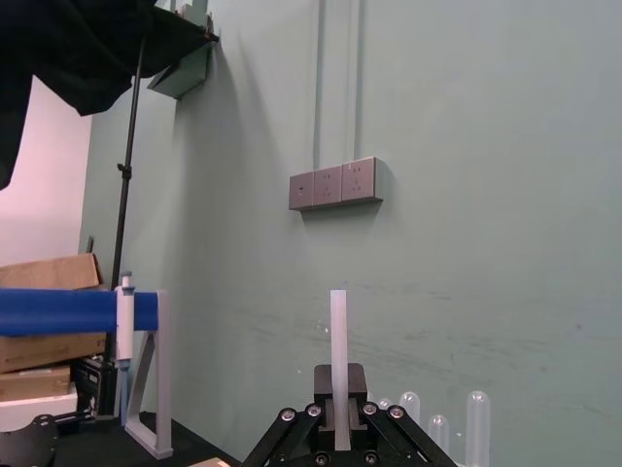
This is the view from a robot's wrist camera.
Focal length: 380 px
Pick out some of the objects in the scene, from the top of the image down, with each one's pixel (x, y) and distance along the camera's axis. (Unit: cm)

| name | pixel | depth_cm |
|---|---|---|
| black cloth | [86, 52] | 111.4 |
| wall power socket | [361, 180] | 83.5 |
| cardboard box | [81, 270] | 167.8 |
| blue cylinder | [22, 311] | 54.8 |
| cardboard box | [47, 381] | 153.3 |
| clear plastic test tube | [409, 401] | 27.6 |
| cardboard box | [15, 415] | 143.7 |
| clear plastic test tube | [477, 432] | 25.1 |
| clear plastic test tube | [438, 432] | 26.1 |

